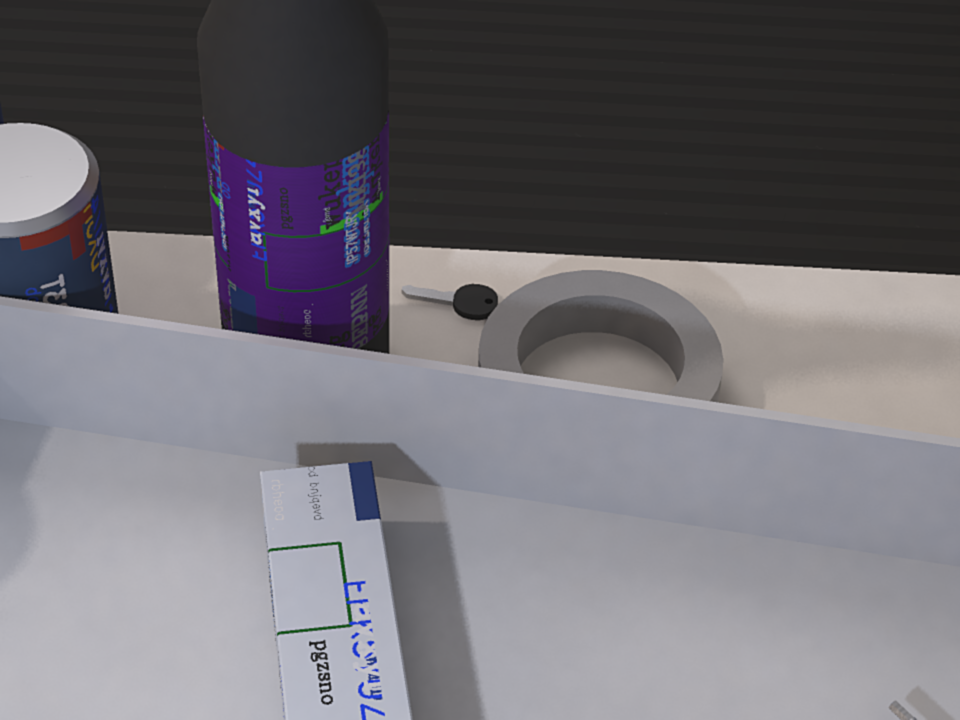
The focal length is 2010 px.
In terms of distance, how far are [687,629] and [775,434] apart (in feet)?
0.29

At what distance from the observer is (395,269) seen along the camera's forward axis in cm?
98.0

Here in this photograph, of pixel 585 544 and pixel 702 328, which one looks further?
pixel 702 328

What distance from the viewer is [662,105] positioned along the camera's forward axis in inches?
97.33

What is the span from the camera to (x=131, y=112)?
2.43m

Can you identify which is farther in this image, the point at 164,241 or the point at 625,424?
the point at 164,241

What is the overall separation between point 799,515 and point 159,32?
1847 millimetres

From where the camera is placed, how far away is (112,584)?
834 mm

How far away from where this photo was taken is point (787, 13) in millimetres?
2618

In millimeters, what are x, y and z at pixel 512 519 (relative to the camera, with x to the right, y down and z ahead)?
(14, 69, 865)

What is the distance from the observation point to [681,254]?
2279 mm

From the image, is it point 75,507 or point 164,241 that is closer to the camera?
point 75,507

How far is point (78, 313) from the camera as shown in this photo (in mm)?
844

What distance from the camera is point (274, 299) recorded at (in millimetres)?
851

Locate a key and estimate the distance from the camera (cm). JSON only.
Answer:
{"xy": [461, 300], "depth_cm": 96.0}

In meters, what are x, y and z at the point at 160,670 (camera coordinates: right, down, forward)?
(-0.128, 0.124, 0.804)

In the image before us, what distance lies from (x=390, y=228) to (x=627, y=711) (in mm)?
1536

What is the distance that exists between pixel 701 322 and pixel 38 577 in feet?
1.04
